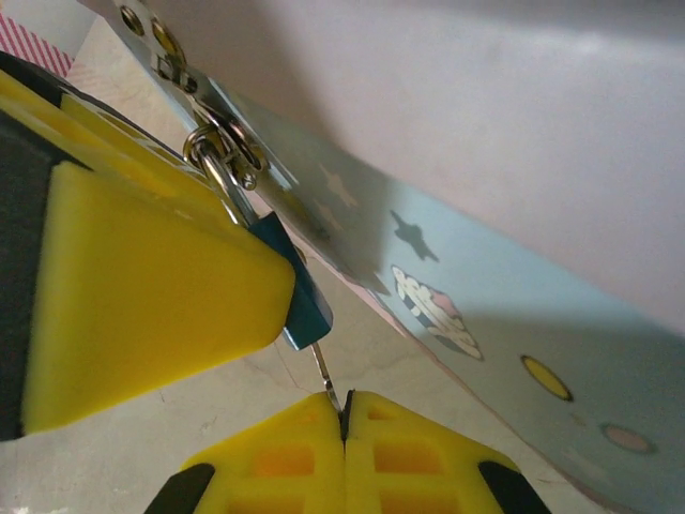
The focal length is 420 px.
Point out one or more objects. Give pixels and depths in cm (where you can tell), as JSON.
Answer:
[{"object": "thin metal key", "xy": [328, 373]}, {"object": "small blue-green padlock", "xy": [303, 307], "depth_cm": 7.6}, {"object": "pale blue cartoon tin", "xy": [503, 310]}]

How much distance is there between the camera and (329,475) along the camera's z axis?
61mm

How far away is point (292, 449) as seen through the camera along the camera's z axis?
0.072m

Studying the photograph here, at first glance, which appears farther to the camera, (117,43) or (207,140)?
(117,43)

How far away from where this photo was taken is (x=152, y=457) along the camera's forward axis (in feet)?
0.663

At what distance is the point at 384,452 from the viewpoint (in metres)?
0.072

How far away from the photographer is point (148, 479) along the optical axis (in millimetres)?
199

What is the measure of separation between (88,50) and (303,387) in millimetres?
535

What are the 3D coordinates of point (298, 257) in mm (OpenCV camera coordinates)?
(-7, 0, 76)

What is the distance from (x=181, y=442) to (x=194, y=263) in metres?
0.165

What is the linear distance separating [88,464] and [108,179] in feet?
0.813

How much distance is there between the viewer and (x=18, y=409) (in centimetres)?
5.3

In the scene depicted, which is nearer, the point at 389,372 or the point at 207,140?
the point at 207,140

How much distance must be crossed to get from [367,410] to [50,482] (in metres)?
0.269

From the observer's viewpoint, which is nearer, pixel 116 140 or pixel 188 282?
pixel 188 282

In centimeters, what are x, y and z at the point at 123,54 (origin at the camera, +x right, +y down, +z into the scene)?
(-21.2, -20.3, 41.4)

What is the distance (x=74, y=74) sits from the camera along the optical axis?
0.507 m

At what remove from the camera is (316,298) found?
78 millimetres
